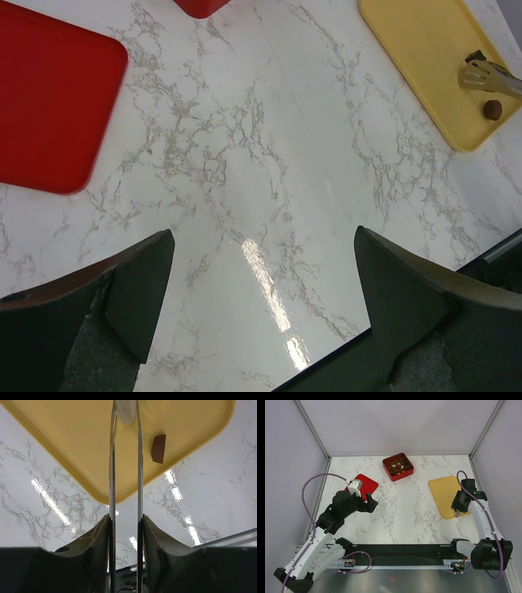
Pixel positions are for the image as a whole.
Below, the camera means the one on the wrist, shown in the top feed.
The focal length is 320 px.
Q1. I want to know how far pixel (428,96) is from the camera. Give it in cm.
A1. About 50.8 cm from the camera.

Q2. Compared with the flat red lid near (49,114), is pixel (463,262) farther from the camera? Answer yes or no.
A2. yes

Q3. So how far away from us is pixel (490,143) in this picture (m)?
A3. Estimated at 0.536 m.

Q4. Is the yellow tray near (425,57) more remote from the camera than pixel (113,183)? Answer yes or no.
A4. yes

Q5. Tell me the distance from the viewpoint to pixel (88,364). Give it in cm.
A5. Close to 7.8 cm.

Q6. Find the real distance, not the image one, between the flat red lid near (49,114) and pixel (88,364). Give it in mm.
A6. Straight line: 334 mm.

